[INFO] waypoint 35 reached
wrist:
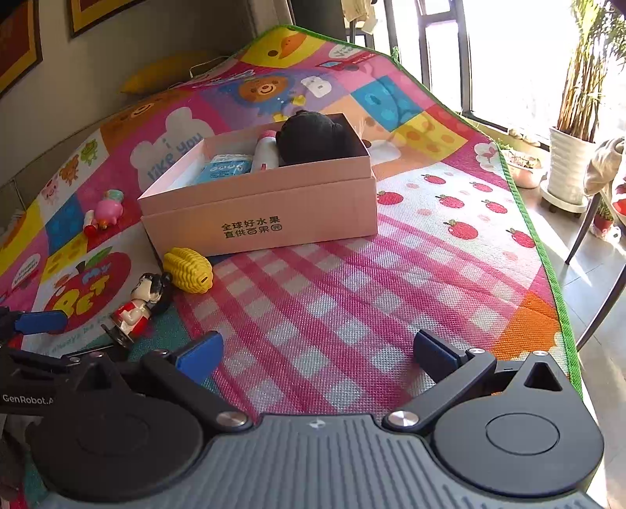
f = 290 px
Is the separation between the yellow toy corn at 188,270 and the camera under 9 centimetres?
No

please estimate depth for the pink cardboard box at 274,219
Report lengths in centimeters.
22.5 centimetres

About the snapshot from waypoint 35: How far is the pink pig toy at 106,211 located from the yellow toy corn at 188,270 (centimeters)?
27.4 centimetres

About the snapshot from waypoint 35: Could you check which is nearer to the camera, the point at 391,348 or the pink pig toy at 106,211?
The point at 391,348

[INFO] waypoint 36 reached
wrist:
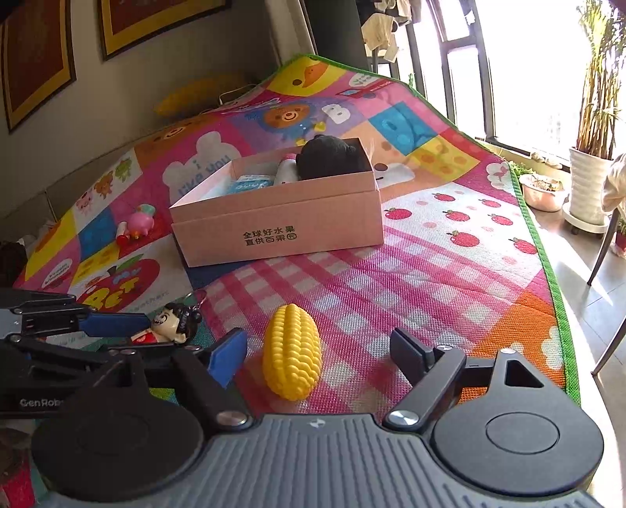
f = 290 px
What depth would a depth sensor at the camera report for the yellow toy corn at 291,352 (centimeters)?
12.4 centimetres

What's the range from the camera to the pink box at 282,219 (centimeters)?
25.0 centimetres

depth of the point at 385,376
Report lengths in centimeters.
14.3 centimetres

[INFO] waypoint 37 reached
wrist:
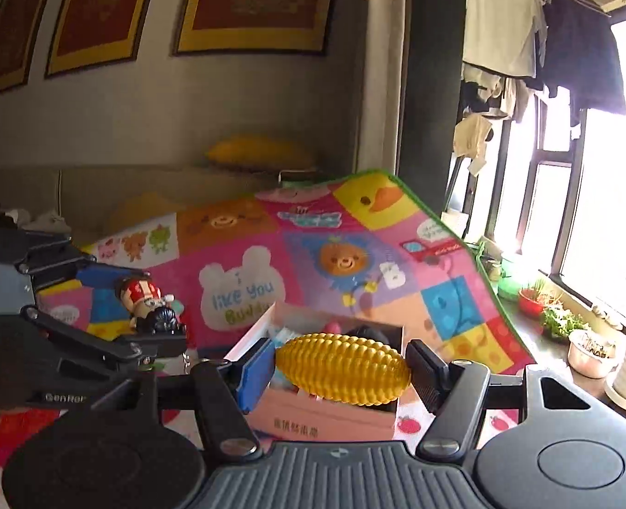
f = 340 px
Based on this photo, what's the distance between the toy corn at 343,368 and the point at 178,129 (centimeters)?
151.5 centimetres

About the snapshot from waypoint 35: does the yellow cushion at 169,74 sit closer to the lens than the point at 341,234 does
No

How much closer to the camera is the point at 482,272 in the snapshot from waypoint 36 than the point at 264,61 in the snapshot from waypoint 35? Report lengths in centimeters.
37.1 centimetres

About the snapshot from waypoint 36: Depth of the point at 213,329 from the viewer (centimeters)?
20.2 centimetres

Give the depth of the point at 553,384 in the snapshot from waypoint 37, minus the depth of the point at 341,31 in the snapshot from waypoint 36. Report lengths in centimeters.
-74.7 centimetres

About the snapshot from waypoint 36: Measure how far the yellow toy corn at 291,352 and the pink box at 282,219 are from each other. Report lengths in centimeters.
14.9 centimetres

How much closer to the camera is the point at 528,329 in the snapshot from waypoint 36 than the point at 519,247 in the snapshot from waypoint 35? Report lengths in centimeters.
6.6 centimetres

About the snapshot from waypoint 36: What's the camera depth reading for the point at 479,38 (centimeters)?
165.5 centimetres

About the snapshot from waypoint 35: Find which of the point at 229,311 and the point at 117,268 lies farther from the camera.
The point at 117,268

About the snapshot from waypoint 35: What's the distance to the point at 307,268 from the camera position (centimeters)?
21.6 centimetres

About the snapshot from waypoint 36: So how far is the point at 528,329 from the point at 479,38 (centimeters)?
281.5 centimetres

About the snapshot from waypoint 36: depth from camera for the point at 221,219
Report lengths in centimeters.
25.4 centimetres

